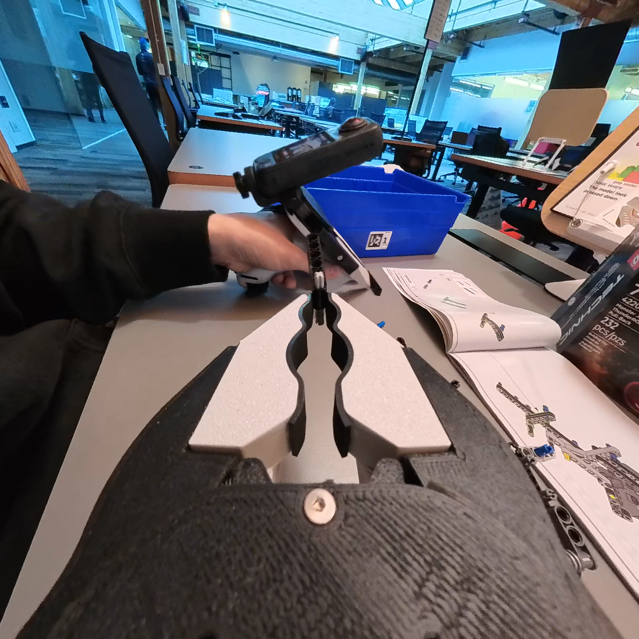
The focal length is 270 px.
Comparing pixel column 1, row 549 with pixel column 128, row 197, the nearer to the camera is pixel column 1, row 549.
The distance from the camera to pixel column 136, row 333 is 9 inches.
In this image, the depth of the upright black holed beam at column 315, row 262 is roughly 6 inches.
